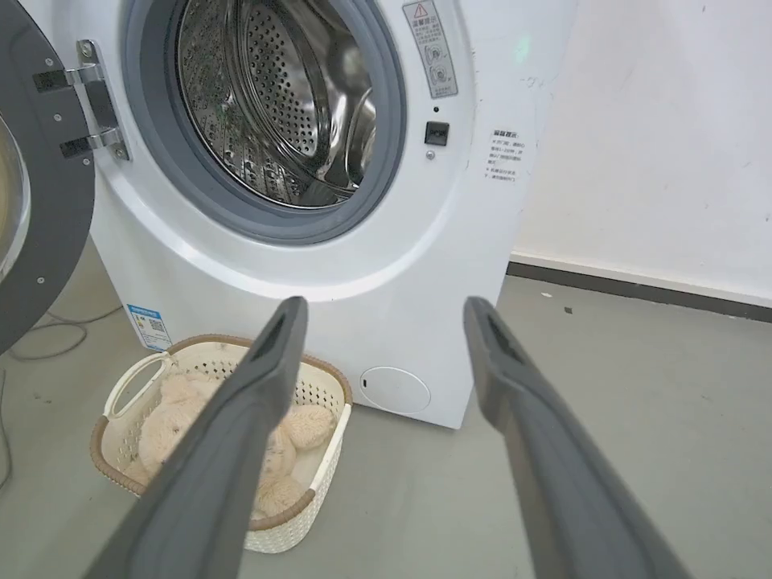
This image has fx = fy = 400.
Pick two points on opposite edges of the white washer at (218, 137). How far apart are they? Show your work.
True span ≈ 52.9 cm
Edge pixels: (36, 90), (518, 215)
Span in the image = sqrt((518 - 36)^2 + (215 - 90)^2) = 498 px
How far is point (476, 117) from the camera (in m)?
0.356
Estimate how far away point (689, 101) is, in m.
0.708
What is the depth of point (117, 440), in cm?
50.5
